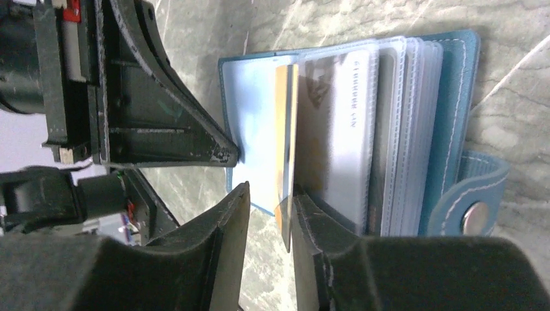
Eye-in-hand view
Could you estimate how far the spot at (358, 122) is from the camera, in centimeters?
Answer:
Around 10.5 cm
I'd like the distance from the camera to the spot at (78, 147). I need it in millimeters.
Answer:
Around 154 mm
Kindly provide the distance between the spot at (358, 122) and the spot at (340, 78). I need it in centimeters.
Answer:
Around 2.0 cm
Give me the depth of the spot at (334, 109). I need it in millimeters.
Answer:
Around 116 mm
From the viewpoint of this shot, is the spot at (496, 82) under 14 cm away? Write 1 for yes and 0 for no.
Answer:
1
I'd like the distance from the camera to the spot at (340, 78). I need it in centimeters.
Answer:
Around 11.1 cm
